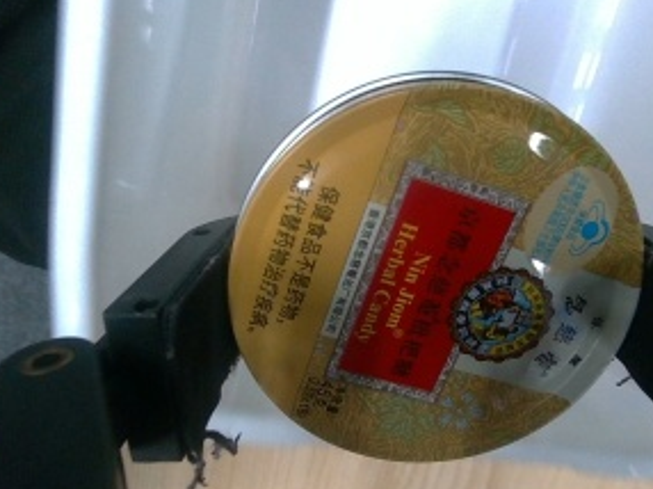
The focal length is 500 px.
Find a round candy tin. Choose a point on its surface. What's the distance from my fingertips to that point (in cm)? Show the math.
Where the fingertips would meet: pixel (415, 254), depth ≈ 11.2 cm
Round candy tin: pixel (434, 273), depth ≈ 8.1 cm
Forward = object depth - fingertip depth = 8.1 - 11.2 = -3.1 cm
Right of the fingertips ≈ 0.1 cm
Down from the fingertips ≈ 0.1 cm
Straight-line distance = √(forward² + right² + down²) = √((-3.1)² + 0.1² + 0.1²) = 3.1 cm
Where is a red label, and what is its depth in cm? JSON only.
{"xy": [446, 241], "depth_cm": 7.9}
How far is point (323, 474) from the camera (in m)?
0.279
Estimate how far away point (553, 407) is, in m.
0.091
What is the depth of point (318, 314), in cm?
8.3
